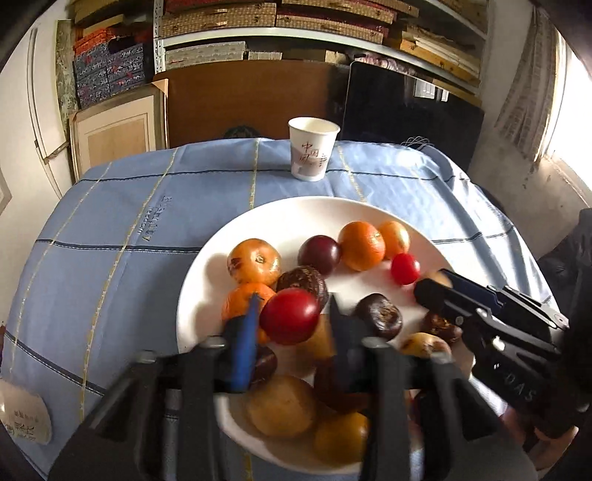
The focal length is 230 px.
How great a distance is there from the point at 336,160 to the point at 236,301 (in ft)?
1.045

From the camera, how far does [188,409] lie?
1.76 inches

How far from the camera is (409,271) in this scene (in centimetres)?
19.5

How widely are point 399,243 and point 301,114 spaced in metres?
0.995

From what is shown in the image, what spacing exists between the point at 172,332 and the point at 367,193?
1.022 feet

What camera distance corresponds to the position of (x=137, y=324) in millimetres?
162

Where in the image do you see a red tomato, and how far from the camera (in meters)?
[289,321], 0.101 meters

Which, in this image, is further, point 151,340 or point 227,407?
point 151,340

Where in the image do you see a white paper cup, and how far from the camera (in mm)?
(313, 148), 290 mm

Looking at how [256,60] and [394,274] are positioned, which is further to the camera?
[256,60]

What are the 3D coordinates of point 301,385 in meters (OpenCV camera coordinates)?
(0.005, 0.085, 0.118)

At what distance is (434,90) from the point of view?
32.14 inches

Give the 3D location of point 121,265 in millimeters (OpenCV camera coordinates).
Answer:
(-191, 25, 201)

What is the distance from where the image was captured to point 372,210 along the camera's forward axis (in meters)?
0.242

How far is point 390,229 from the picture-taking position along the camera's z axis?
217mm

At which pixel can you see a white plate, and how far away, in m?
(289, 218), 0.235 m

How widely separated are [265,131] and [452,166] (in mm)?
874

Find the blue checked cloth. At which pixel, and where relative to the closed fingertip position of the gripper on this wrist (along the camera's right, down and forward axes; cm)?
(130, 229), offset (-20.8, -5.2, 10.7)

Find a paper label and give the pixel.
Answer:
(26, 416)

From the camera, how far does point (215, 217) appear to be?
0.864 ft

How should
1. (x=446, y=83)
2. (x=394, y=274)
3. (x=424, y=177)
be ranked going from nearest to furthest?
(x=394, y=274) → (x=424, y=177) → (x=446, y=83)

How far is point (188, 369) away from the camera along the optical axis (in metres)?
0.060
